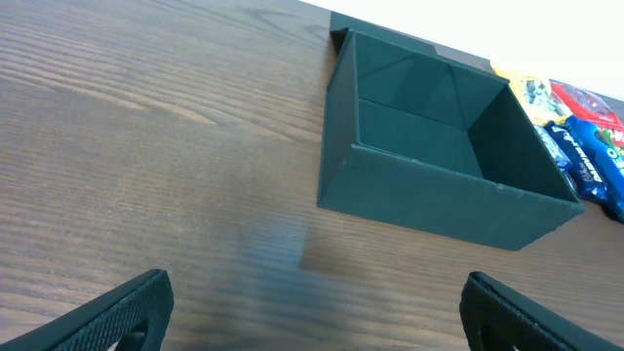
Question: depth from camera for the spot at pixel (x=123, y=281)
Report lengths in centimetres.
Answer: 19.5 cm.

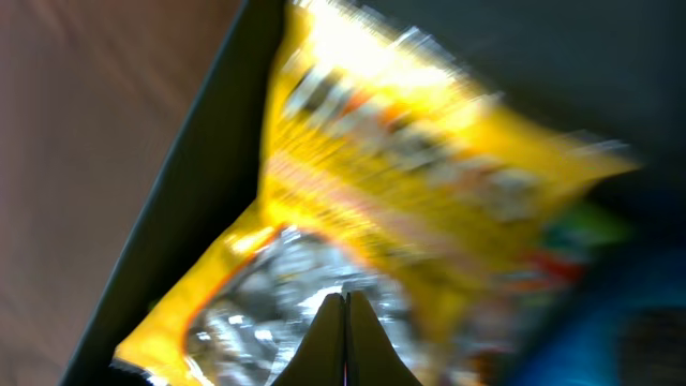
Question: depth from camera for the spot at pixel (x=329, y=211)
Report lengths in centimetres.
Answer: 11.7 cm.

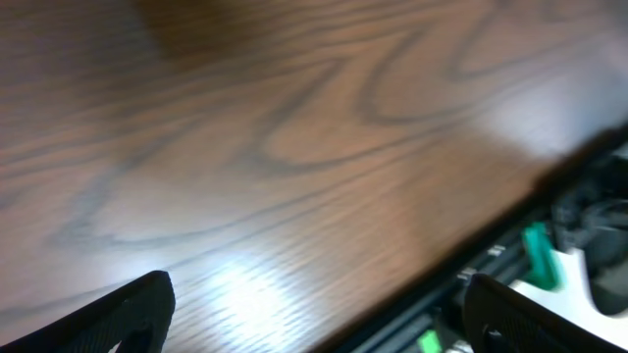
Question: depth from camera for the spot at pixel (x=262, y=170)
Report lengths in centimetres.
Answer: 22.2 cm.

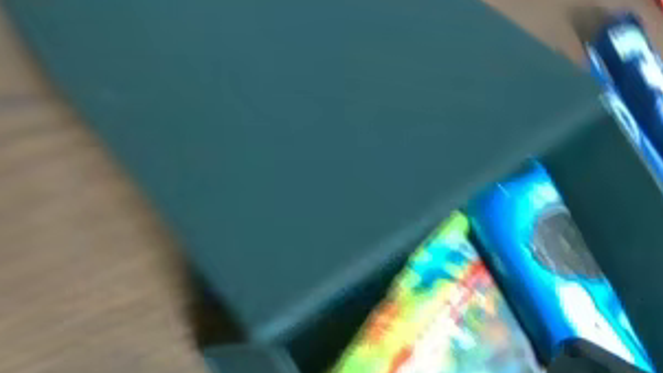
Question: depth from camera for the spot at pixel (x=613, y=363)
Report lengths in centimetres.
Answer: 9.2 cm.

